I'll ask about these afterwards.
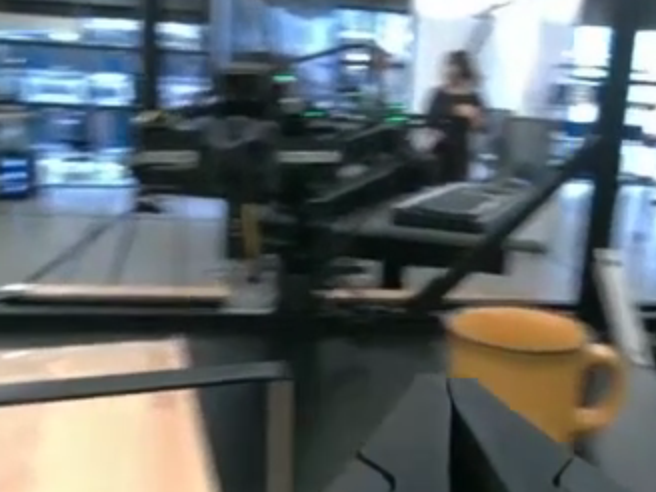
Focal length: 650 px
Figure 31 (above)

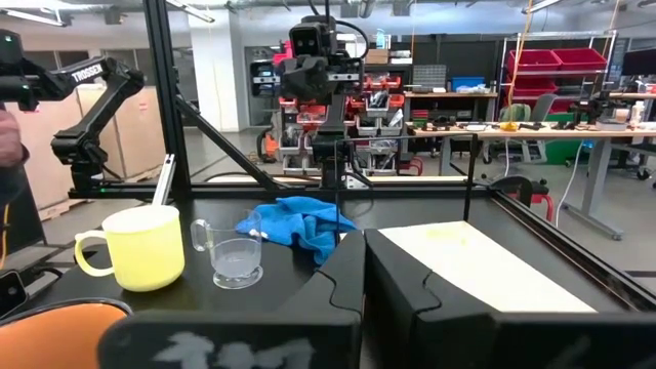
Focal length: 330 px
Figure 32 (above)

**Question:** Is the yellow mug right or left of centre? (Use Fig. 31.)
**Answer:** right

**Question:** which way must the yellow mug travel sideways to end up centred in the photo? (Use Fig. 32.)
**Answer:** right

